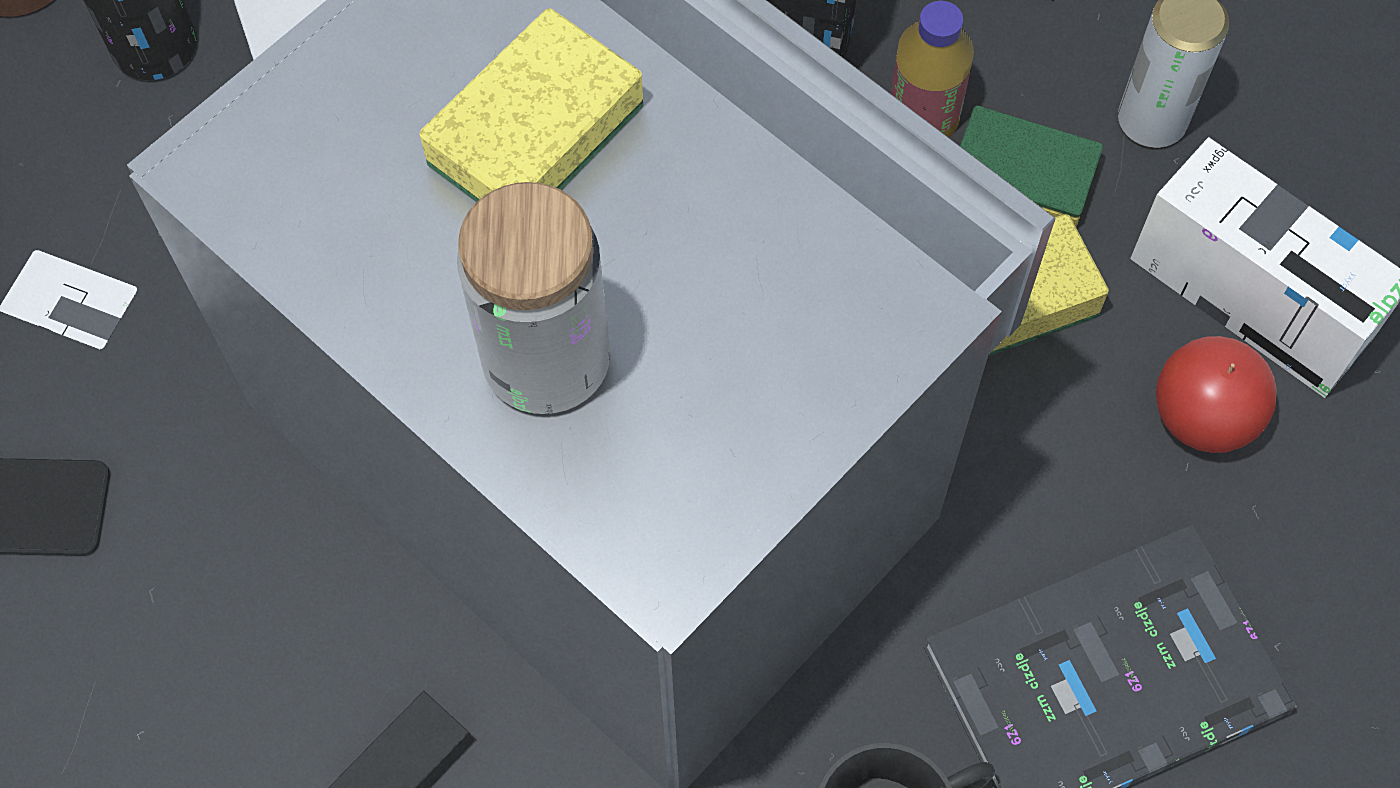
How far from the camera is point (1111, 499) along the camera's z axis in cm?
134.4

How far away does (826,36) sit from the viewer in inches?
55.55

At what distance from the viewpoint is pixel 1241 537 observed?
1.33m

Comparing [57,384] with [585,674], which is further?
[57,384]

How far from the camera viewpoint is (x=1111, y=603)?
4.242 ft

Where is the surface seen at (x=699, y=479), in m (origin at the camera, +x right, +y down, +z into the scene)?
(0.000, 0.044, 1.012)

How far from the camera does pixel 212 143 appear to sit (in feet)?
3.60

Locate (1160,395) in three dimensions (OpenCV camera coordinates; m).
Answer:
(0.314, 0.001, 1.330)

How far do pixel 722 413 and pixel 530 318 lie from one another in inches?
5.80

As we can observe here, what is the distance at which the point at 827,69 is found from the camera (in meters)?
1.14

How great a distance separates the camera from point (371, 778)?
1.24 meters

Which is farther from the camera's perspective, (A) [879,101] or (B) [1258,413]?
(B) [1258,413]

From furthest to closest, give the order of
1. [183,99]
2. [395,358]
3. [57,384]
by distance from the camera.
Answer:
[183,99] → [57,384] → [395,358]

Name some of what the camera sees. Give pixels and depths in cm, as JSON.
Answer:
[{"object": "can", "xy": [1172, 70], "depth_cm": 136.5}, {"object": "sponge", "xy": [534, 111], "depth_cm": 106.6}]

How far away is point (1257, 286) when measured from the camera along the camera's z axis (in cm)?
133.2

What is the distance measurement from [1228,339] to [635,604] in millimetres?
539

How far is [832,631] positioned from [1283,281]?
38.3 centimetres

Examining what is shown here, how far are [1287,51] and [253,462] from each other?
83.5 centimetres
